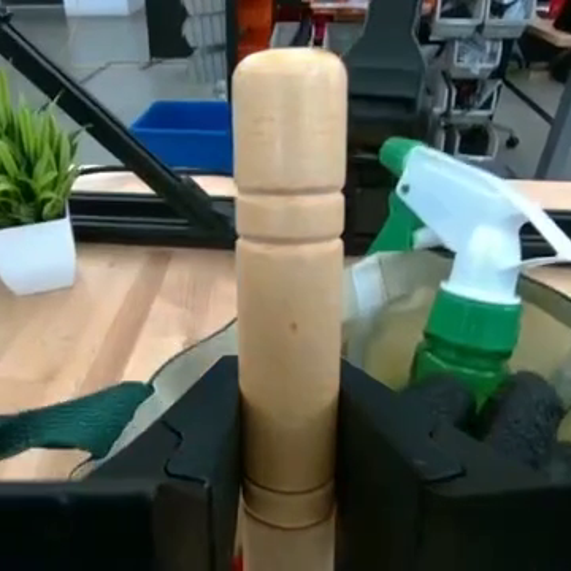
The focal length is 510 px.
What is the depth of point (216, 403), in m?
0.080
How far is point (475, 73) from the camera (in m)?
1.808
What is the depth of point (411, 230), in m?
0.212
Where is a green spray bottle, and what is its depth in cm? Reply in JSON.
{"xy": [459, 208], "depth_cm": 18.9}
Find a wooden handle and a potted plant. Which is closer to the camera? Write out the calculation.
Wooden handle: pixel (291, 84), depth ≈ 7.3 cm
Potted plant: pixel (8, 167), depth ≈ 36.0 cm
Comparison: 7.3 < 36.0
Closer: wooden handle
